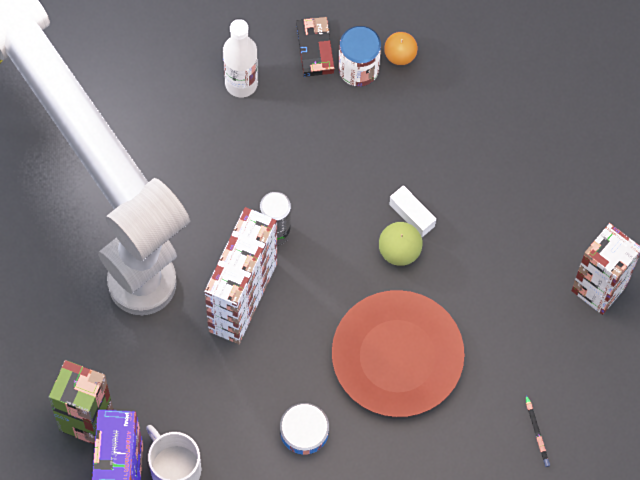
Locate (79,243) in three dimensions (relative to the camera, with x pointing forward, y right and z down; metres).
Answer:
(4.153, -0.429, 0.006)

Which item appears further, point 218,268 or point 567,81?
point 567,81

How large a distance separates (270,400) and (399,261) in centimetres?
33.4

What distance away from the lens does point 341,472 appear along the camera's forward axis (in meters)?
4.01

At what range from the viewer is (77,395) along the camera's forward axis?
3837mm

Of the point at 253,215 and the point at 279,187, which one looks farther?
the point at 279,187

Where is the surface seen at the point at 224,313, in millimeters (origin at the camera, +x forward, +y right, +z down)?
(3961, -163, 125)

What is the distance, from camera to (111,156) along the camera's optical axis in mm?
3750

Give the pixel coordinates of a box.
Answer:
(79, 400)

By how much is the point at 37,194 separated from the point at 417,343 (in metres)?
0.73

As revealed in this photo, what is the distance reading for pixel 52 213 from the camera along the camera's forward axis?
13.687ft

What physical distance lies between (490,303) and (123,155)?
76.1 centimetres

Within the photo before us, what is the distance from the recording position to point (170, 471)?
4004mm

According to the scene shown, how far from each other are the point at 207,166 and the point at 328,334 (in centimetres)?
38.6

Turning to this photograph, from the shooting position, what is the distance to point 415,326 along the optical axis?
4102 millimetres

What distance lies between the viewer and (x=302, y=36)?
4.28 m

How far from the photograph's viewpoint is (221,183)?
419.7cm
